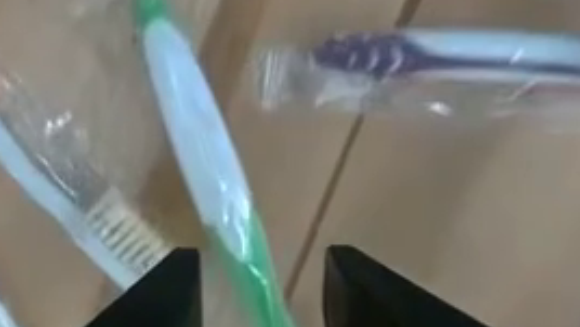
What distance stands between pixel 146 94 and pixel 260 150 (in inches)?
1.27

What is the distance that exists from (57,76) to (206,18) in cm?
4.0

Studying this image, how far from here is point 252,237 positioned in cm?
17.7

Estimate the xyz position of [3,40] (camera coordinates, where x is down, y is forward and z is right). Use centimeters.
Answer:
(-3.1, 16.9, -7.2)

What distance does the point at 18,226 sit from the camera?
171 mm

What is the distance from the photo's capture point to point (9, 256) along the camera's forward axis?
0.560 feet

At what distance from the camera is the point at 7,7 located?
0.554 ft

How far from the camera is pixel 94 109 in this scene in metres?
0.173

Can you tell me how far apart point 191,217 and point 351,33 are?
0.202 ft

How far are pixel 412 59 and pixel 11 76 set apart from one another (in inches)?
3.95

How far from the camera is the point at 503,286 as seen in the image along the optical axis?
0.190 m

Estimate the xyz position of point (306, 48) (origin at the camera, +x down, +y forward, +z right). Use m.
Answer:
(-0.029, 0.180, 0.004)

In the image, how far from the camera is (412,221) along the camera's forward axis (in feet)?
0.609

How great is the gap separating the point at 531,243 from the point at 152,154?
100 millimetres

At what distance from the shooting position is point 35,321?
172 millimetres

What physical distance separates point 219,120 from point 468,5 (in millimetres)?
70

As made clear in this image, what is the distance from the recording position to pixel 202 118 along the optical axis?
0.173 m

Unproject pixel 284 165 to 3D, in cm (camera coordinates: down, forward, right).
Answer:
(0.1, 18.0, -0.2)
